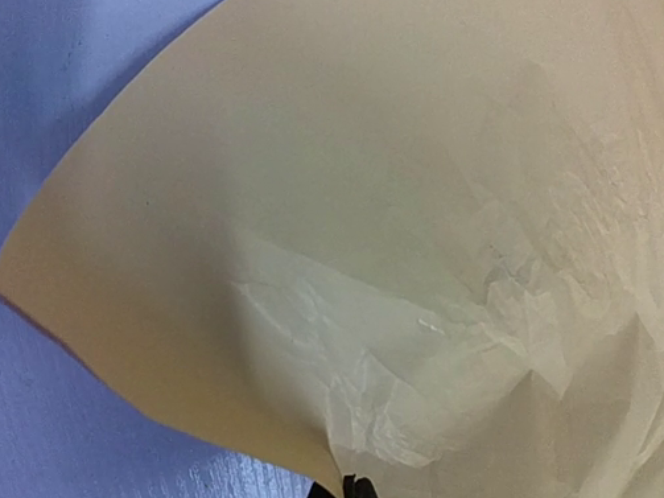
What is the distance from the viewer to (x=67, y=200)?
8.3 cm

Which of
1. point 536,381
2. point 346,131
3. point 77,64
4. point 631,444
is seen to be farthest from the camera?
point 631,444

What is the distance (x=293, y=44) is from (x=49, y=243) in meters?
0.071

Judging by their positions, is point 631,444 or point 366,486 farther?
point 631,444

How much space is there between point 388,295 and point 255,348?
0.121ft

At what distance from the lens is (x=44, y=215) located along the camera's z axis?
81mm

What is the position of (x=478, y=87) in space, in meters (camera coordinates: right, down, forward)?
(0.043, -0.048, 0.123)

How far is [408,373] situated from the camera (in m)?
0.117

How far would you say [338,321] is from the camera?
0.109m

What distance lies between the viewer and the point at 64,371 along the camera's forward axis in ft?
0.279

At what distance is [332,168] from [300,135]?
11 mm

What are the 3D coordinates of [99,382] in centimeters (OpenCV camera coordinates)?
(-5.2, 2.9, 8.8)

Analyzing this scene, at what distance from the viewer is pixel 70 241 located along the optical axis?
0.084m

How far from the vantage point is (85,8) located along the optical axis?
80 mm

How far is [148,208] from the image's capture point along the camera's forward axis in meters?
0.090

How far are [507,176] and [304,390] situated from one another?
0.087 m

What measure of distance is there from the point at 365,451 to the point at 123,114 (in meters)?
0.103

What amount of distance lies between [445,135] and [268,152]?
5.1 cm

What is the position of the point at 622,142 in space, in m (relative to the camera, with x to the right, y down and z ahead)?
(0.122, -0.046, 0.158)

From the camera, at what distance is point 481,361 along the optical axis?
129mm

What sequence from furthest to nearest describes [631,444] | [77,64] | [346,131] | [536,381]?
[631,444] → [536,381] → [346,131] → [77,64]

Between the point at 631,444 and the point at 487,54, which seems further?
the point at 631,444
